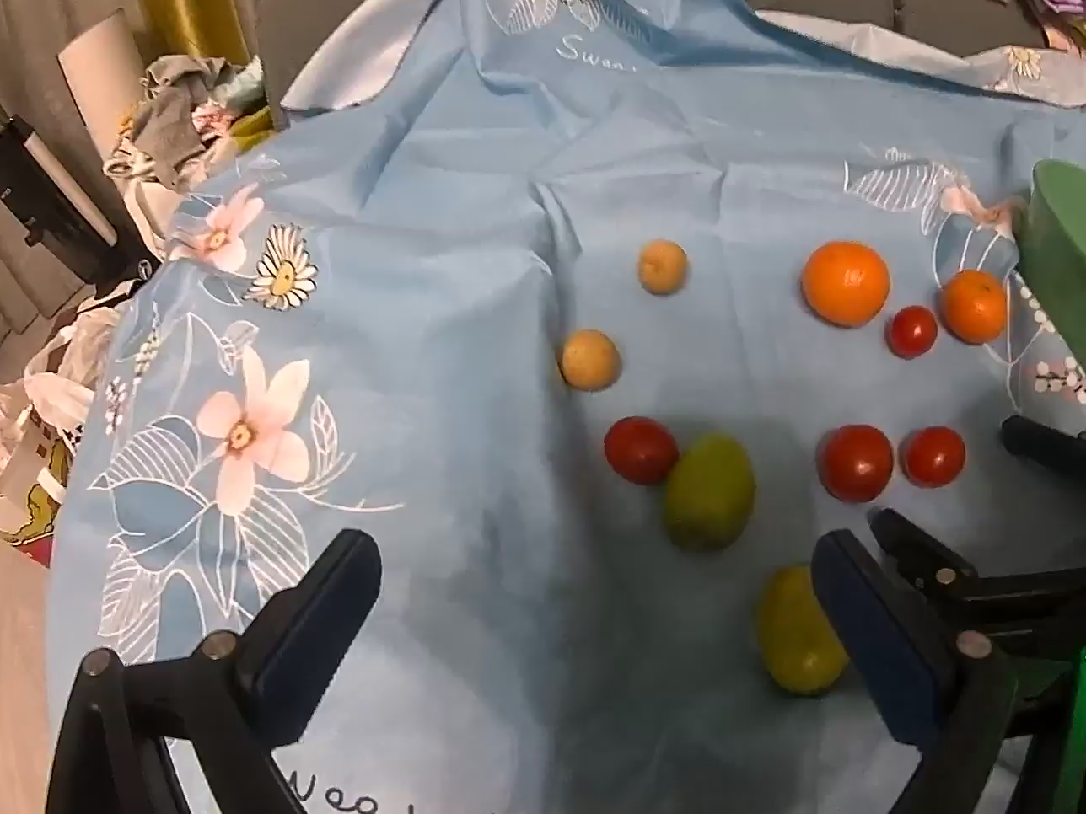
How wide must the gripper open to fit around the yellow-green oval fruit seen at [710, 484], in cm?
About 3.2 centimeters.
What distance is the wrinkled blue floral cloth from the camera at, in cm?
About 14.5 centimeters.
